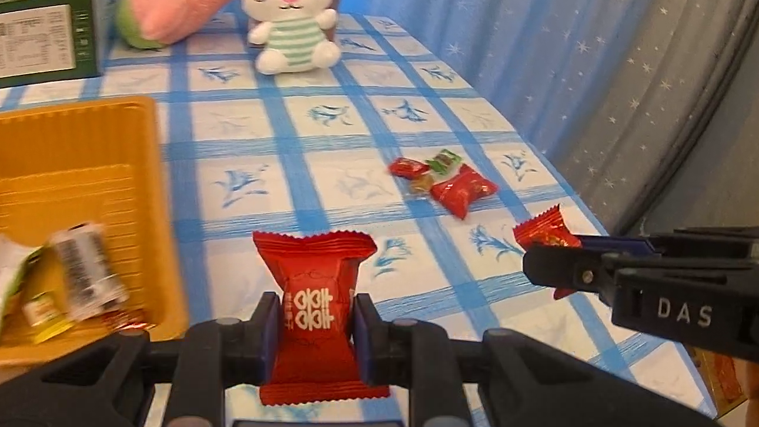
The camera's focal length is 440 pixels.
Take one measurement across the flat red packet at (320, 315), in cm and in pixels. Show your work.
True size ≈ 5.8 cm
Edge pixels: (317, 234), (325, 402)
Apparent size = √((325 - 317)² + (402 - 234)²) = 168 px
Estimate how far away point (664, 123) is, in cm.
98.2
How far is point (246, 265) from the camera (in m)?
0.360
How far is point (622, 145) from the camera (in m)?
1.094
